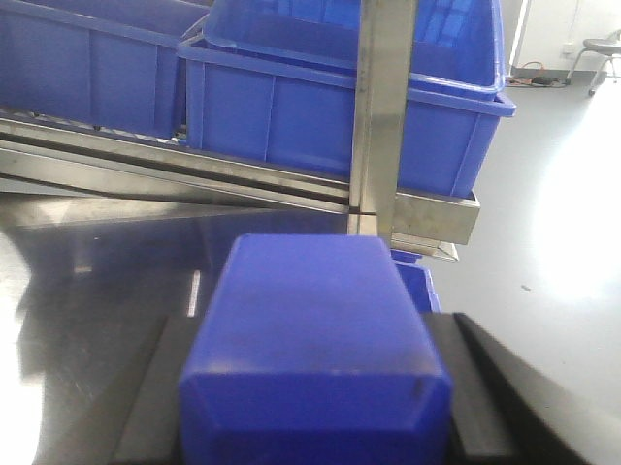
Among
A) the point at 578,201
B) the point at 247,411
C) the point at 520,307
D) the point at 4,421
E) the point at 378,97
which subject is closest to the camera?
the point at 247,411

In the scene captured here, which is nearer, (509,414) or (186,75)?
(509,414)

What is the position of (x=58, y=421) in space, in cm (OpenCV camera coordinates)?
(-18.8, 15.4, 36.3)

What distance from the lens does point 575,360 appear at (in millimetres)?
1473

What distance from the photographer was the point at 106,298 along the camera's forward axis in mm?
497

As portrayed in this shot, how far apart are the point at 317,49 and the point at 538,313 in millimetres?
1267

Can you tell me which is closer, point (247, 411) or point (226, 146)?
point (247, 411)

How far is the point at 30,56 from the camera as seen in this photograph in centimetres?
73.3

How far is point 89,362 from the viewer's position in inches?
16.40

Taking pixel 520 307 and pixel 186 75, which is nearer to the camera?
pixel 186 75

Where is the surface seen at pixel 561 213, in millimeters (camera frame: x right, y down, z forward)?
(1199, -19, 2302)

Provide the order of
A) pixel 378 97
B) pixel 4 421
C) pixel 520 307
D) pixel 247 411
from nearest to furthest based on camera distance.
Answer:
pixel 247 411
pixel 4 421
pixel 378 97
pixel 520 307

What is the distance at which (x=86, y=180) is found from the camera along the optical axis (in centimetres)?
70.7

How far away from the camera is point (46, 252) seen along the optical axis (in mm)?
573

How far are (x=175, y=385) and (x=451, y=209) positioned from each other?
66.3 centimetres

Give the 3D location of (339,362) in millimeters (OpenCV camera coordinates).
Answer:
(4, 22, 73)

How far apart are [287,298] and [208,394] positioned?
26mm

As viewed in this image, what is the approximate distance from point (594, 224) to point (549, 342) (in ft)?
3.068

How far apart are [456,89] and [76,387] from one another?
56.1 cm

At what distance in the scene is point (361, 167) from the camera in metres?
0.648

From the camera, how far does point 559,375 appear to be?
1.427 meters

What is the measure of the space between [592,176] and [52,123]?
2.752 m

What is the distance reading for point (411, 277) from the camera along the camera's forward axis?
47.79 inches
